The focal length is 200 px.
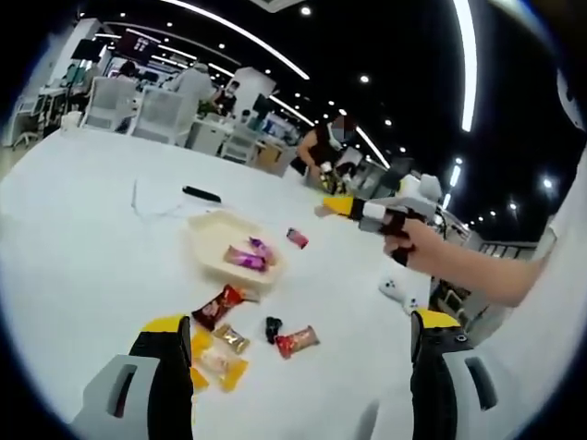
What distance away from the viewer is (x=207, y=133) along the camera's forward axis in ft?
7.667

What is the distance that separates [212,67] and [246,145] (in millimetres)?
4026

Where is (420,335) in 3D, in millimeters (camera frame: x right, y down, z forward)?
(63, 57, 70)

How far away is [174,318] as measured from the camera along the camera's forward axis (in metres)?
0.086

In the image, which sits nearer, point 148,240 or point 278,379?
point 278,379

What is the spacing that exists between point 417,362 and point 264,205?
68.1 centimetres

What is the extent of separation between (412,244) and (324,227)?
1.912 ft

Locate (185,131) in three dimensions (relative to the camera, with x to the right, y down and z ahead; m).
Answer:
(-1.019, -0.835, 1.514)

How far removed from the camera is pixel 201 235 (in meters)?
0.363

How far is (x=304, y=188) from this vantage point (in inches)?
56.76

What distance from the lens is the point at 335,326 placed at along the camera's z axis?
33.5 centimetres

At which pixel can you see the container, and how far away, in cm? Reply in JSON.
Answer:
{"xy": [213, 237], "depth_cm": 38.1}

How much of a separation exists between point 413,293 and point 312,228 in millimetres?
549

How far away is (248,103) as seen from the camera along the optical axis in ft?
14.749

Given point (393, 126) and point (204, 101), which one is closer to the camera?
point (204, 101)

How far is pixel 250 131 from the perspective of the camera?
9.349 ft

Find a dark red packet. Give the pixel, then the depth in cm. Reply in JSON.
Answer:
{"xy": [217, 306], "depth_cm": 24.0}

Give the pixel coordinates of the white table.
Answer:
[72,238]

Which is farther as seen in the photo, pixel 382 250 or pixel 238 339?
pixel 382 250

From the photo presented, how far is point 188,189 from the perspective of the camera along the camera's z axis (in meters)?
0.476
